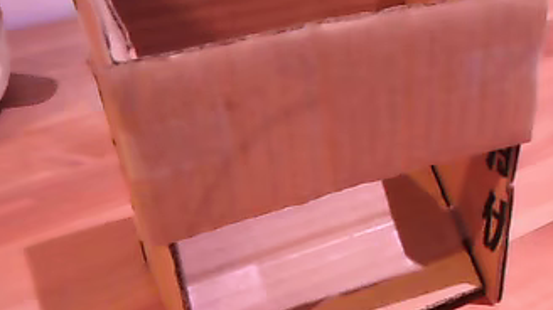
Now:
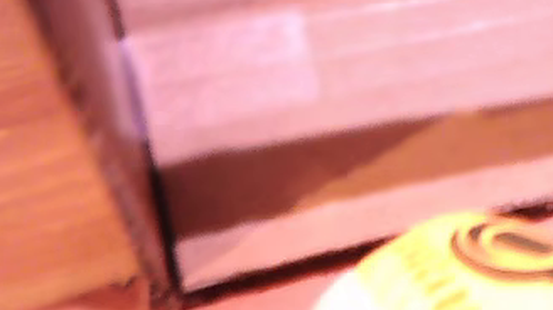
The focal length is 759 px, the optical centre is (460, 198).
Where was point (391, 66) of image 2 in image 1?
[298, 280]
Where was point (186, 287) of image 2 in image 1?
out of view
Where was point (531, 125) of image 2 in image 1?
[366, 296]
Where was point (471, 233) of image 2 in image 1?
out of view
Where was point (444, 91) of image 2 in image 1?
[323, 288]
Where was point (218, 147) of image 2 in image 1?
out of view
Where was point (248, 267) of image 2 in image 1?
out of view
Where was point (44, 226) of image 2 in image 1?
out of view
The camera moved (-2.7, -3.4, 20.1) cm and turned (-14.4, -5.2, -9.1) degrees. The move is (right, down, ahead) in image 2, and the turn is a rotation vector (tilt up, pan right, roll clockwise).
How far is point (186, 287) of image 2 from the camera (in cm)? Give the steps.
In image 1: out of view, so can't triangulate
Depth: about 14.7 cm
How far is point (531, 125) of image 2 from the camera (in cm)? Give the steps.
In image 1: (366, 296)
Lens distortion: small
Corrected for the turn = (366, 296) rotated by (14.4, 5.2, 9.1) degrees = (436, 94)
Disparity in x = 436 - 531 = -95 px
Pixels from centre = 436 - 460 = -24 px
Depth = (focal length * move right - pixels from centre * move ahead) / disparity = (759 * (-2.7) - (-24) * 20.1) / (-95) = (-2049.3 - (-482.4)) / (-95) = -1566.9 / (-95) = 16.5 cm
